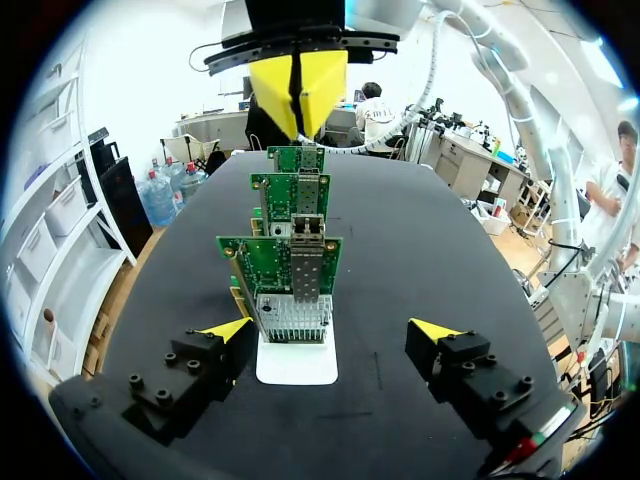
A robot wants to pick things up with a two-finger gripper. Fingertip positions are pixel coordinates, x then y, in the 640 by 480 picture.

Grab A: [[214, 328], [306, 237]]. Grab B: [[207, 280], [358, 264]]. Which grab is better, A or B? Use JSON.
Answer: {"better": "B", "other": "blocked"}

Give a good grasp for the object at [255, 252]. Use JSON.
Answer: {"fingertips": [[216, 261], [351, 270]]}

